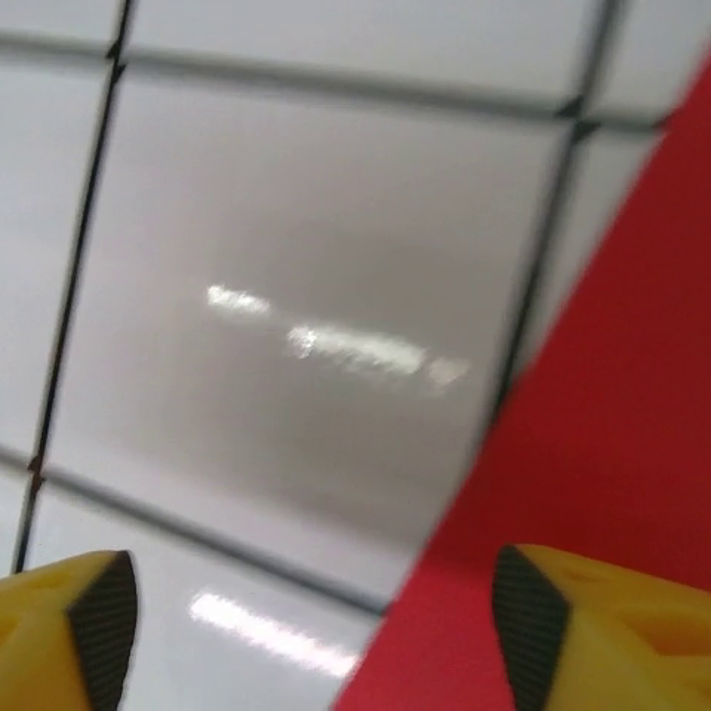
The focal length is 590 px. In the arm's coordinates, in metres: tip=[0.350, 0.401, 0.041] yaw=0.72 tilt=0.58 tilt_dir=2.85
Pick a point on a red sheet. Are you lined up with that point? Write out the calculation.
Red sheet: at (630, 452)
Spot straight below the gripper: (357, 532)
Gap right in the picture: about 0.049 m
Gap up in the picture: about 0.018 m
Picture right, in the arm's axes = (cos(yaw), sin(yaw)) = (cos(0.72), sin(0.72)) = (0.752, 0.659)
Picture up, in the arm's axes = (-sin(yaw), cos(yaw)) = (-0.659, 0.752)
Move = gap right * picture right + gap up * picture up = 0.049 * (0.752, 0.659) + 0.018 * (-0.659, 0.752) = (0.025, 0.046) m
Target = tip + move = (0.350, 0.401) + (0.025, 0.046) = (0.375, 0.447) m
Distance to move = sqrt(0.025^2 + 0.046^2) = 0.052 m
Lined up (within 0.02 m)? 0.052 >= 0.02, so no
